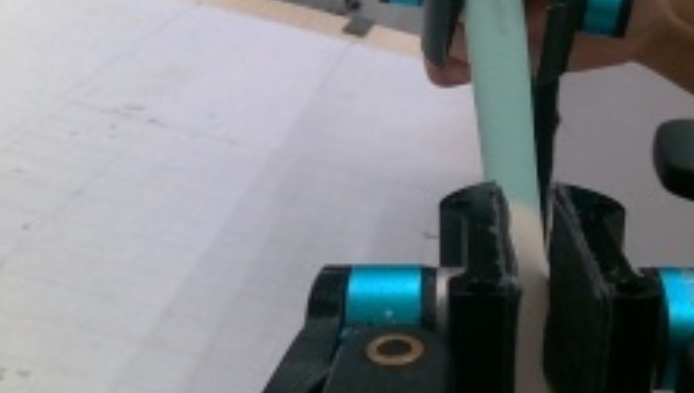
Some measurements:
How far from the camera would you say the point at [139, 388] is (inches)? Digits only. 10.0
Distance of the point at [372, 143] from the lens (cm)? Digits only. 42.7
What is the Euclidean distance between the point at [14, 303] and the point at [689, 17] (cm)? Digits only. 32.7
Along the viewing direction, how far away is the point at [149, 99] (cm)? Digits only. 43.2
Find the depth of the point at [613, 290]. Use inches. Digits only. 2.6
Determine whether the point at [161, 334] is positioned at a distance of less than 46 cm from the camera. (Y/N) Y.
